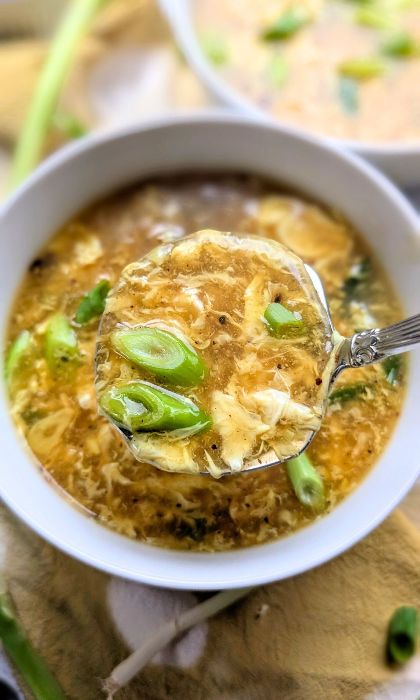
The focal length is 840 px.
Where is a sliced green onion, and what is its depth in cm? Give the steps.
Location: (152, 409)
Opposite edges: (99, 399), (211, 420)
Apparent size = sqrt((211 - 99)^2 + (420 - 399)^2) = 114 px
Actual size ≈ 3.1 cm
Distance = focal length * actual size / apparent size = 840 * 3.1 / 114 = 22.8 cm
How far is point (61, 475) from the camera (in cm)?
26.4
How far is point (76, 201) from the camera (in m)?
0.29
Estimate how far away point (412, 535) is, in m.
0.28
